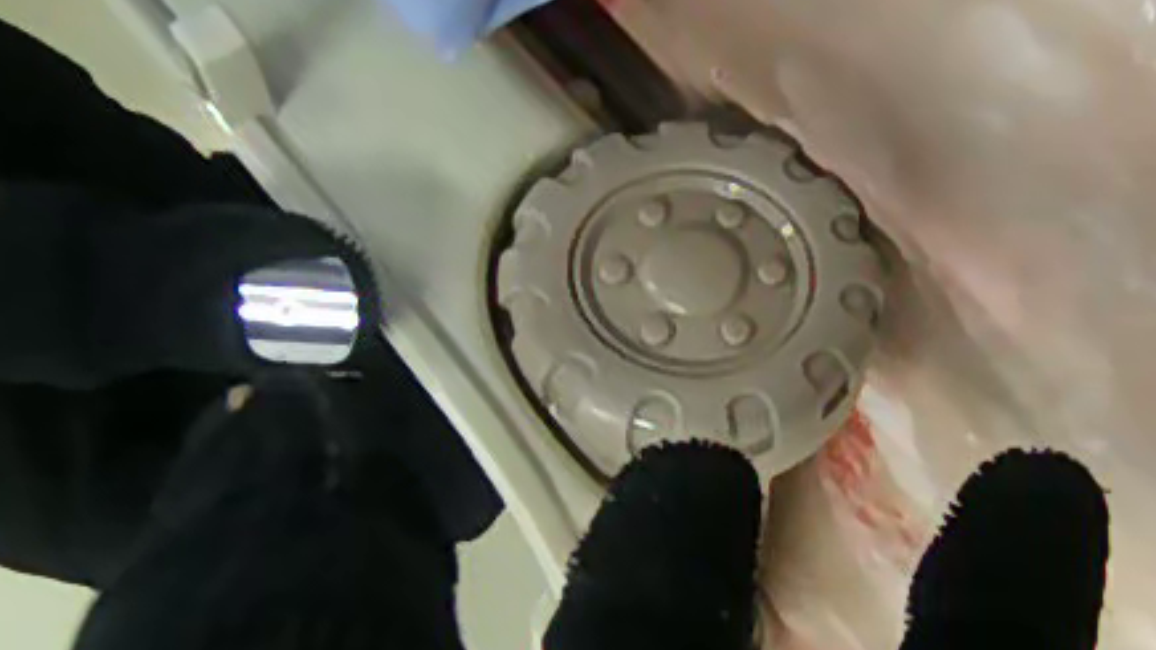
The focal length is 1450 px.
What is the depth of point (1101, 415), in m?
0.202
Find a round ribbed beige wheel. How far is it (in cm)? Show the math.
Pixel: (690, 295)
Edge pixels: (491, 289), (891, 295)
Size in pixels = √((891 − 491)² + (295 − 289)²) = 400 px
Physical size ≈ 5.8 cm
Depth = focal length × physical size / size in pixels = 1450 × 5.8 / 400 = 21.0 cm
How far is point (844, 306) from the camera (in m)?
0.212
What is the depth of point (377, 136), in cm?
21.2
